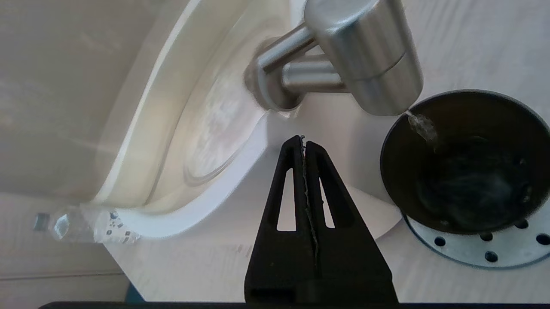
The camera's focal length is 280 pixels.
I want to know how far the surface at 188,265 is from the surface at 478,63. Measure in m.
0.50 metres

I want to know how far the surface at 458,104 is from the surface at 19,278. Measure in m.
1.30 metres

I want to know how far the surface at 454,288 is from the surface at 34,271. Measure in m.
1.24 metres

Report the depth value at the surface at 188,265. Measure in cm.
49 centimetres

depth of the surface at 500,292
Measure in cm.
22 centimetres

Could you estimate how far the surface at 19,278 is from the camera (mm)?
930 millimetres

